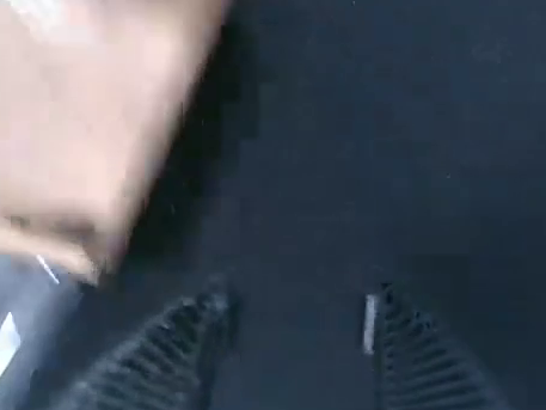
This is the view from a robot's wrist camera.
In camera coordinates, the surface at (349, 281) has a depth of 25.4 centimetres.
The camera is separated from the surface at (396, 10) by 27.2 centimetres.
In camera coordinates, the surface at (23, 390) has a depth of 22.8 centimetres.
The surface at (319, 238) is at a depth of 25.4 centimetres.
Along the camera's viewing axis, the surface at (448, 161) is 26.8 centimetres out.
From where the picture was taken, the surface at (492, 159) is about 27.1 centimetres away.
